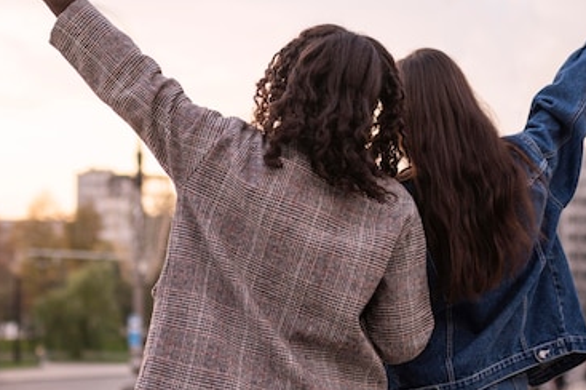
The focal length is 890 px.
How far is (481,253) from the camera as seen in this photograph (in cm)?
209

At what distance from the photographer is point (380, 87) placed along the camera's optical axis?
1848 millimetres

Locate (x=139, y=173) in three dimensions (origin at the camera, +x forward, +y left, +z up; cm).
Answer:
(2030, 349, 49)

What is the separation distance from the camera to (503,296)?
2.23 metres

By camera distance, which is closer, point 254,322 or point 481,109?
point 254,322

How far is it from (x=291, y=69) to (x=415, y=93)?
47 centimetres

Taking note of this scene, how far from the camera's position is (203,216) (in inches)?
69.5

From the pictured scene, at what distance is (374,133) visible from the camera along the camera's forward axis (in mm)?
1918

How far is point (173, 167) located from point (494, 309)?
3.04 feet

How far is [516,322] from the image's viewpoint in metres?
2.26

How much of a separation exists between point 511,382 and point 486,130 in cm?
64

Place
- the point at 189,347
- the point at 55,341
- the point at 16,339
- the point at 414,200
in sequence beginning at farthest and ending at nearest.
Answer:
the point at 55,341
the point at 16,339
the point at 414,200
the point at 189,347

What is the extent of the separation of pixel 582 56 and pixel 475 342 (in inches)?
34.4

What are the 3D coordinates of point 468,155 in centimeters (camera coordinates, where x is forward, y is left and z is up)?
(212, -42, 9)

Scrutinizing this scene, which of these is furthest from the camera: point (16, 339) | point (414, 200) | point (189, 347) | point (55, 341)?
point (55, 341)

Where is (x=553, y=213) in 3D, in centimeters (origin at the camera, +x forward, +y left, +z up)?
(233, -69, -5)

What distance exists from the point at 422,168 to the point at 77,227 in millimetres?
80277

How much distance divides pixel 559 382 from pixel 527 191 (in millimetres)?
31735

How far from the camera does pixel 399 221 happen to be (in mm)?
1817

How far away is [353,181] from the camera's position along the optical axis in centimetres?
175

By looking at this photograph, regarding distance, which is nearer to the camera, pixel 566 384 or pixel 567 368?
pixel 567 368

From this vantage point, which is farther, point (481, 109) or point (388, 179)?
point (481, 109)

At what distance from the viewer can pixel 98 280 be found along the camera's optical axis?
55.4 metres
